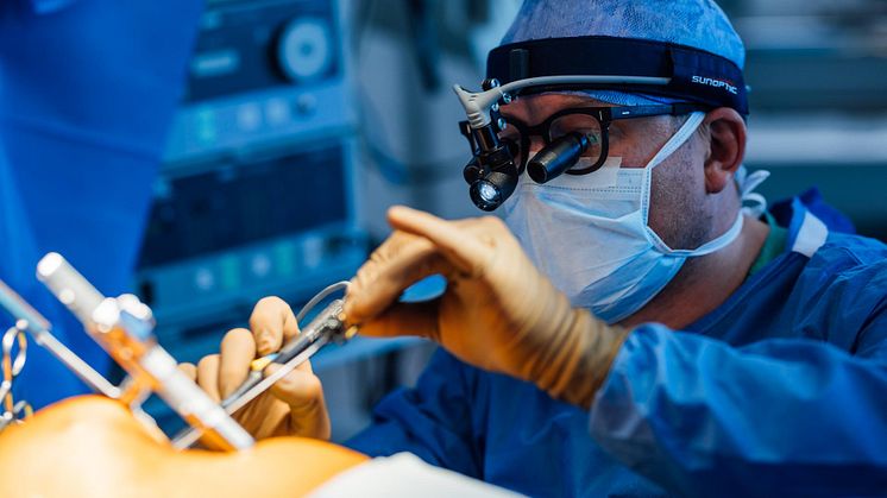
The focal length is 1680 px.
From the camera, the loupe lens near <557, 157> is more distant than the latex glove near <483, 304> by twenty-two centimetres.
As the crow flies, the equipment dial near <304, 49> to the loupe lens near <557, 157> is sixty-nine centimetres.
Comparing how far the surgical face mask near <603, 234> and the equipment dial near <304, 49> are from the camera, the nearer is the surgical face mask.
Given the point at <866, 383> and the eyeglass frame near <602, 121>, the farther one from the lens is the eyeglass frame near <602, 121>.
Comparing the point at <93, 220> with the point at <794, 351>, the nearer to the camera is the point at <794, 351>.
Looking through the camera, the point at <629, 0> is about one hundred twenty-eight centimetres away.
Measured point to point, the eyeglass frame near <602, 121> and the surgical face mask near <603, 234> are nine centimetres apart.
